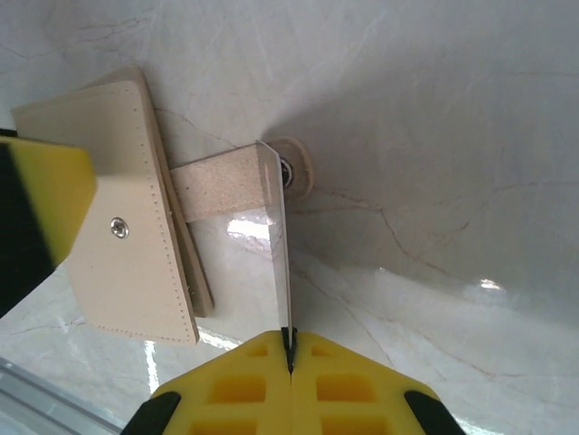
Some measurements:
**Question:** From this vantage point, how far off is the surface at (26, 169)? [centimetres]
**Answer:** about 9.0 centimetres

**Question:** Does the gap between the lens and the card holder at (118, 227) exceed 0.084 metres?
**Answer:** yes

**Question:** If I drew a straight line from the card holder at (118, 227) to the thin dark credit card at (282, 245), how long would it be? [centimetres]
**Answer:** about 6.7 centimetres

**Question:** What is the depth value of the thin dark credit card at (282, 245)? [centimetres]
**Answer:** about 12.4 centimetres

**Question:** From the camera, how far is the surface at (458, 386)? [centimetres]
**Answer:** about 11.7 centimetres

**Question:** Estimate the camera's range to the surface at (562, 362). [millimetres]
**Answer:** about 101 millimetres

